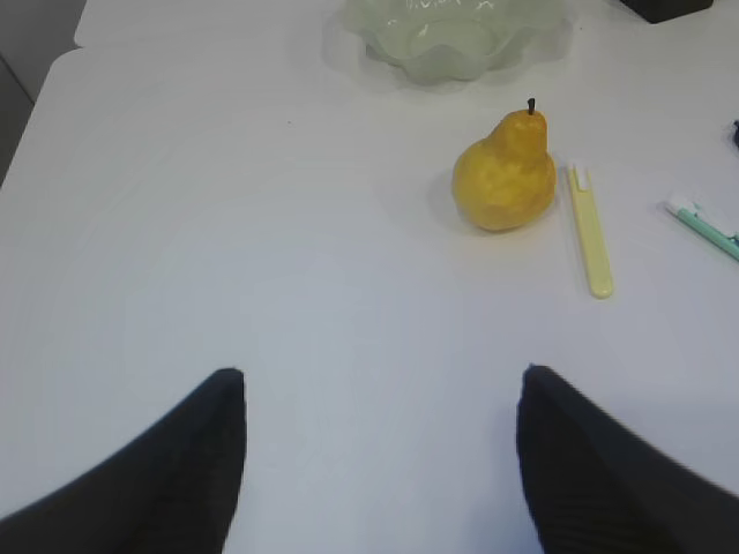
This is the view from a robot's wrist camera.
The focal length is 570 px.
How far do you reckon the pear at pixel 505,173 is from pixel 577,239 in inches?
Answer: 3.3 inches
Estimate the true distance between pixel 691,442 and pixel 305,223. In inches, please.
Answer: 11.9 inches
Tell me the distance between the camera and the pear at pixel 505,173. In inches, please.
Answer: 15.5 inches
If I'm looking through this camera, how far away is pixel 530,338 in inches?
Answer: 14.9 inches
Which is the closer of the two, pixel 111,208 or pixel 577,239?
Answer: Pixel 577,239
